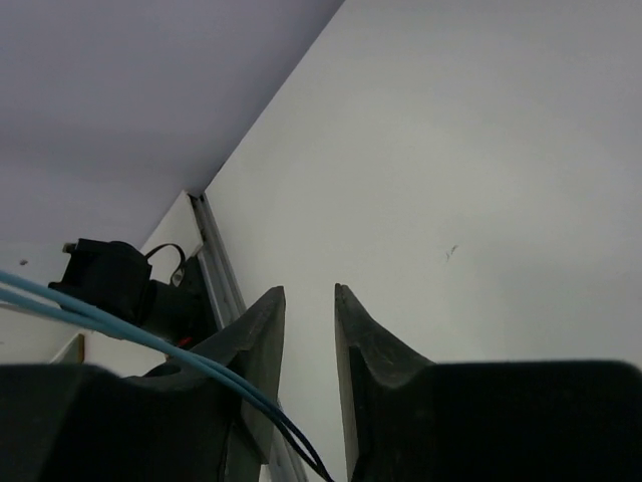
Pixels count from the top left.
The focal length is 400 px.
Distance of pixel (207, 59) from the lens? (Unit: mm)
604 millimetres.
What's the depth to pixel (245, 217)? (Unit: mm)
506 millimetres.
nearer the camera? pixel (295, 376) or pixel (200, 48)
Pixel (295, 376).
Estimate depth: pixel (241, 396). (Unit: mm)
77 millimetres.
